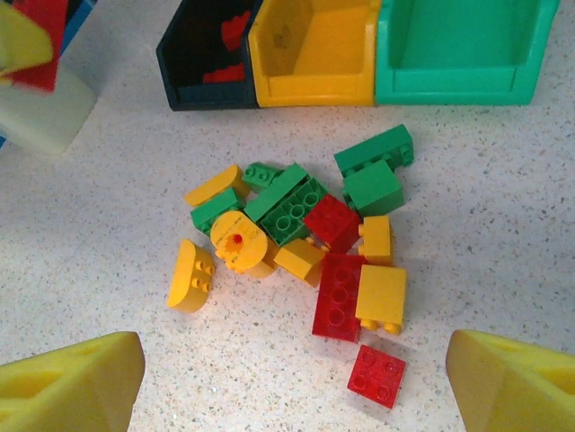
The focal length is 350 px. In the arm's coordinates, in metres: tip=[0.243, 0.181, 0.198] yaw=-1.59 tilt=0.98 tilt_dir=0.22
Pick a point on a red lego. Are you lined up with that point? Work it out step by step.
Red lego: pixel (375, 377)
Spot straight below the gripper: (379, 381)
Gap right in the picture ~ -0.002 m
Gap up in the picture ~ 0.003 m
Picture right, in the arm's axes = (cos(yaw), sin(yaw)) = (cos(-1.59), sin(-1.59)) = (-0.019, -1.000)
Picture up, in the arm's axes = (-sin(yaw), cos(yaw)) = (1.000, -0.019)
Move = gap right * picture right + gap up * picture up = -0.002 * (-0.019, -1.000) + 0.003 * (1.000, -0.019) = (0.003, 0.002) m
New position = tip + move = (0.243, 0.181) + (0.003, 0.002) = (0.246, 0.183) m
Distance to move = sqrt(0.003**2 + 0.002**2) = 0.004 m
Lined up (within 0.02 m)? 0.004 < 0.02, so yes
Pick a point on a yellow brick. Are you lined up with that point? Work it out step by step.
Yellow brick: pixel (382, 283)
Spot straight below the gripper: (379, 381)
Gap right in the picture ~ 0.011 m
Gap up in the picture ~ 0.062 m
Picture right, in the arm's axes = (cos(yaw), sin(yaw)) = (cos(-1.59), sin(-1.59)) = (-0.019, -1.000)
Picture up, in the arm's axes = (-sin(yaw), cos(yaw)) = (1.000, -0.019)
Move = gap right * picture right + gap up * picture up = 0.011 * (-0.019, -1.000) + 0.062 * (1.000, -0.019) = (0.062, -0.012) m
New position = tip + move = (0.243, 0.181) + (0.062, -0.012) = (0.305, 0.169) m
Distance to move = sqrt(0.062**2 + (-0.012)**2) = 0.063 m
Lined up (within 0.02 m)? 0.063 >= 0.02, so no
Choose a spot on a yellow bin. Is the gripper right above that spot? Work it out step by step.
Yellow bin: pixel (312, 47)
Spot straight below the gripper: (379, 381)
Gap right in the picture ~ -0.033 m
Gap up in the picture ~ 0.358 m
Picture right, in the arm's axes = (cos(yaw), sin(yaw)) = (cos(-1.59), sin(-1.59)) = (-0.019, -1.000)
Picture up, in the arm's axes = (-sin(yaw), cos(yaw)) = (1.000, -0.019)
Move = gap right * picture right + gap up * picture up = -0.033 * (-0.019, -1.000) + 0.358 * (1.000, -0.019) = (0.359, 0.026) m
New position = tip + move = (0.243, 0.181) + (0.359, 0.026) = (0.602, 0.207) m
Distance to move = sqrt(0.359**2 + 0.026**2) = 0.360 m
Lined up (within 0.02 m)? 0.360 >= 0.02, so no
